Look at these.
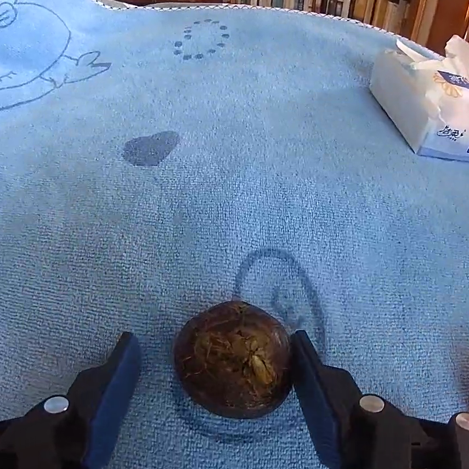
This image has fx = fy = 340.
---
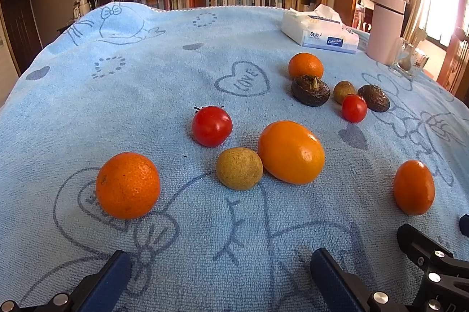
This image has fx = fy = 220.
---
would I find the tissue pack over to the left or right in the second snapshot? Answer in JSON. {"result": "right"}
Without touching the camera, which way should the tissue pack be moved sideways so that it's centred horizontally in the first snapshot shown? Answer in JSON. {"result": "left"}
